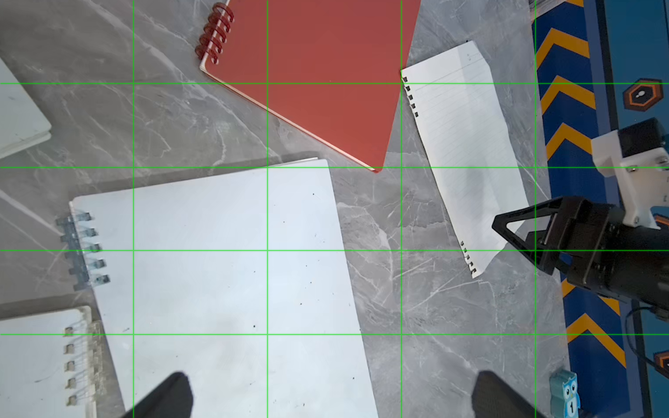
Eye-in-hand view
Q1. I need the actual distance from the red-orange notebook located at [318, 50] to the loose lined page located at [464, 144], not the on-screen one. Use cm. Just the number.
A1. 22.1

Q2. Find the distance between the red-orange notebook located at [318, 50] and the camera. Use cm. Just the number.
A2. 28.7

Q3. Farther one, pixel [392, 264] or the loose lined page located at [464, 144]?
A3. loose lined page located at [464, 144]

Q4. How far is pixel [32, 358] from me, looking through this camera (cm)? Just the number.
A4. 16.9

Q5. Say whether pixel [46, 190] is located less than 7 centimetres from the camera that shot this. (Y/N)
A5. N.

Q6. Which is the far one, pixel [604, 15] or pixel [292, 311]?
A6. pixel [604, 15]

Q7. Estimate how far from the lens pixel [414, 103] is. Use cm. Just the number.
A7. 35.0

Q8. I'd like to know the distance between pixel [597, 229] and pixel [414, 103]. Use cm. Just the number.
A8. 21.0

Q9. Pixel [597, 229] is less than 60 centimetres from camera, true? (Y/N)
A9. Y.

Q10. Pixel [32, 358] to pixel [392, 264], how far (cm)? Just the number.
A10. 27.9

